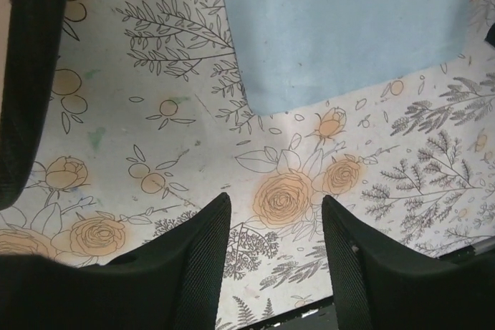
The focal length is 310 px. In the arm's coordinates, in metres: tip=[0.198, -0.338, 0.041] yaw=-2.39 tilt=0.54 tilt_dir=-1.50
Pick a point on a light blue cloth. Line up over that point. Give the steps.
Light blue cloth: at (329, 40)
Spot straight below the gripper: (256, 168)
Error right in the picture ≈ 0.042 m
Error up in the picture ≈ 0.069 m
Picture right, in the arm's axes = (cos(yaw), sin(yaw)) = (cos(-2.39), sin(-2.39)) = (-0.731, -0.683)
Picture up, in the arm's axes = (-sin(yaw), cos(yaw)) = (0.683, -0.731)
Move = error right * picture right + error up * picture up = 0.042 * (-0.731, -0.683) + 0.069 * (0.683, -0.731) = (0.016, -0.079) m
New position = tip + move = (0.198, -0.338) + (0.016, -0.079) = (0.214, -0.417) m
Length of the move = sqrt(0.016^2 + (-0.079)^2) = 0.081 m
Lined up before the move (within 0.02 m)? 0.081 >= 0.02, so no
